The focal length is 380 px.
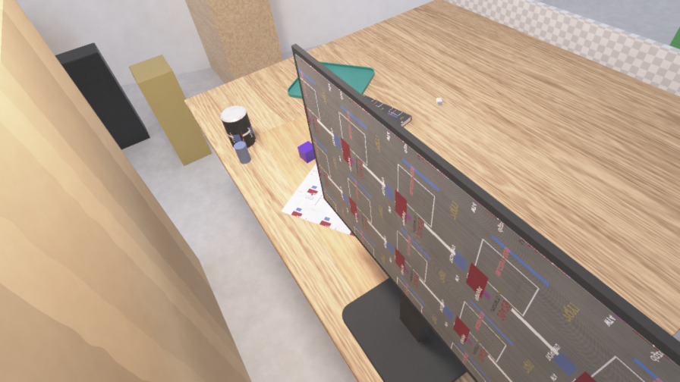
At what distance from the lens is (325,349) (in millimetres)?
1524

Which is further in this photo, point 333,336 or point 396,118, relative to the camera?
point 396,118

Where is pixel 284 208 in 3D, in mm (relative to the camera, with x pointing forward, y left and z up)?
(958, 138, -45)

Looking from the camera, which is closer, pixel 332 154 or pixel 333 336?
pixel 332 154

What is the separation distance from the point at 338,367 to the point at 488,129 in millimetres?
1031

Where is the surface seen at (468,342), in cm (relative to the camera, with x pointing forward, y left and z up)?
(47.2, -15.9, -18.7)

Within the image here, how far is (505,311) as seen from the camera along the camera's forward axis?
36.2 cm

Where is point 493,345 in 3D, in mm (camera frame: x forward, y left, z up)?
(418, -168, -169)

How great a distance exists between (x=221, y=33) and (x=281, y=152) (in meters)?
1.59

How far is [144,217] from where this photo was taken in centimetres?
112.5

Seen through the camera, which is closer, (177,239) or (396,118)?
(396,118)

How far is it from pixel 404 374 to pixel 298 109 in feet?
2.81

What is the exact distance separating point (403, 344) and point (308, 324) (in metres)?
0.98

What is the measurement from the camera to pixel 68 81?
3.560 ft

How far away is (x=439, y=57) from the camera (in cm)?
135.7

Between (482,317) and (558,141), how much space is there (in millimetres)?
787

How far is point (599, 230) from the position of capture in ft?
2.69

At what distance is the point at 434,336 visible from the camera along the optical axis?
2.289ft

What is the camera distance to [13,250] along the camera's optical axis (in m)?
0.39

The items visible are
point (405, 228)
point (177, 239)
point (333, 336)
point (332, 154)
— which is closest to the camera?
point (405, 228)

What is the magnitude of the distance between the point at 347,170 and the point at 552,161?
0.66 meters

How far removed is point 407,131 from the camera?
37.8 cm

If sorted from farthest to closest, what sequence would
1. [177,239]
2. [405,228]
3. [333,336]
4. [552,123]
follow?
[177,239], [552,123], [333,336], [405,228]
